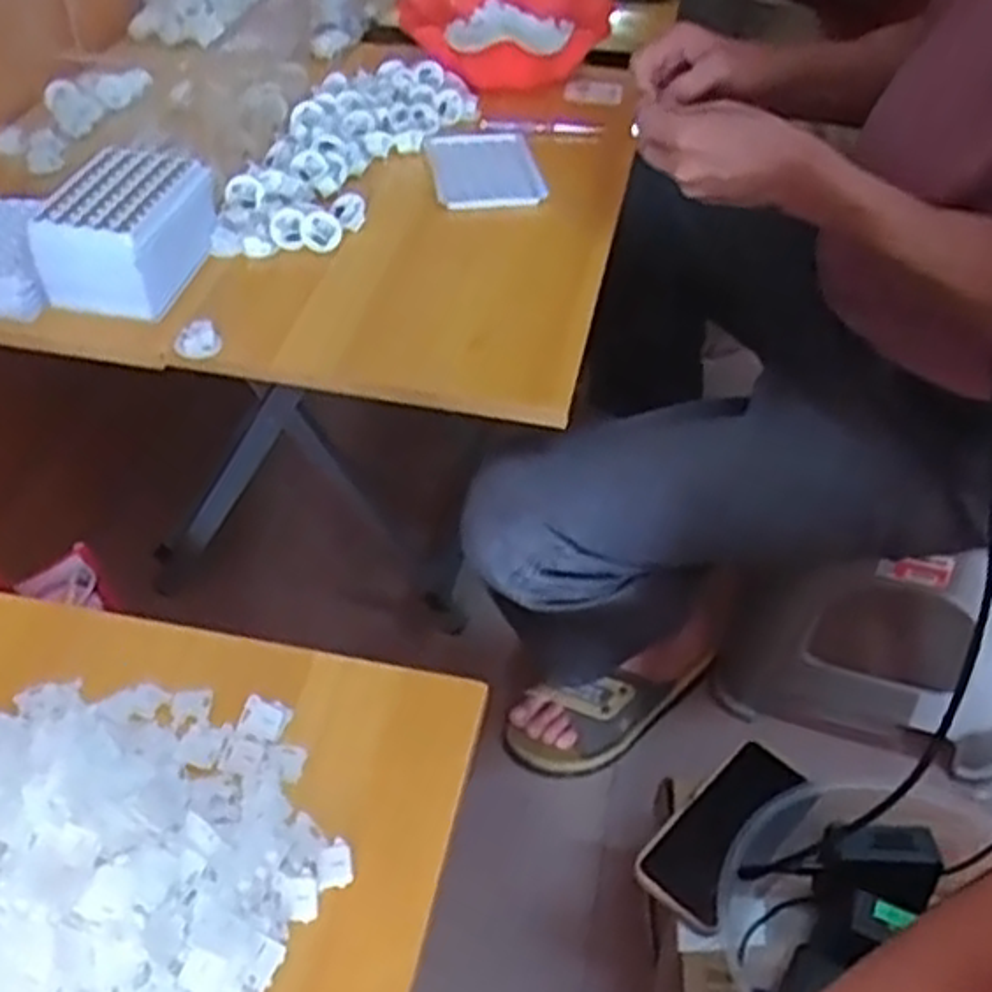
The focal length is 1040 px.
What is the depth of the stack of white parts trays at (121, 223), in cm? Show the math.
Edge pixels: (27, 229), (213, 229)
Actual size ≈ 14.1 cm
Apparent size = 213 − 27 = 186 px
Depth = focal length × actual size ÷ apparent size = 1040 × 14.1 ÷ 186 = 78.8 cm
